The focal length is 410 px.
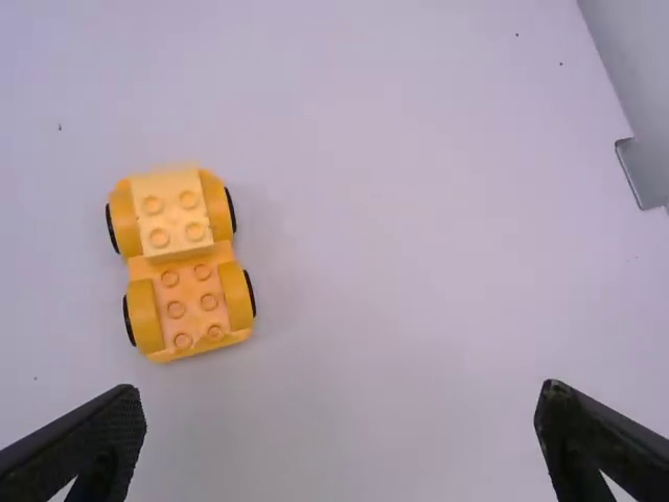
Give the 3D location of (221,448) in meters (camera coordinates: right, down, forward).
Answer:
(-0.059, 0.100, 0.211)

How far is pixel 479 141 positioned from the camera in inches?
12.11

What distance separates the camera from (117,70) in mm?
239

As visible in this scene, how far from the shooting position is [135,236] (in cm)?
19.3

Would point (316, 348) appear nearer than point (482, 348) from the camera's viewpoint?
Yes

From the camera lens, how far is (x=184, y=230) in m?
0.190

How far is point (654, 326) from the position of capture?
1.047 feet

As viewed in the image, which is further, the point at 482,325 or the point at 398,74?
the point at 398,74

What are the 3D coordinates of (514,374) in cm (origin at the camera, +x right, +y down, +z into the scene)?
(11.9, 7.9, 27.2)

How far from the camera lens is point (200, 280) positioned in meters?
0.206

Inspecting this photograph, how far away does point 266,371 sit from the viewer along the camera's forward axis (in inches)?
8.90

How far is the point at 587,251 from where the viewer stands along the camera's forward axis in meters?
0.316

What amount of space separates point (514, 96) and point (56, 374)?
36.2 cm

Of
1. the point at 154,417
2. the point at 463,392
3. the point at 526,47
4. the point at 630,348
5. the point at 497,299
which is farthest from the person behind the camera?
the point at 526,47

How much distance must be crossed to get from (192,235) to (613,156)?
1.159ft

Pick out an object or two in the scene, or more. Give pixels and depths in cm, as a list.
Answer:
- paler studded block (174, 213): 19.2 cm
- four-wheeled car (178, 302): 20.0 cm

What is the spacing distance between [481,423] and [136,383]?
0.203m

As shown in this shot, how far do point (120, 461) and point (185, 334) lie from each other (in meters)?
0.115
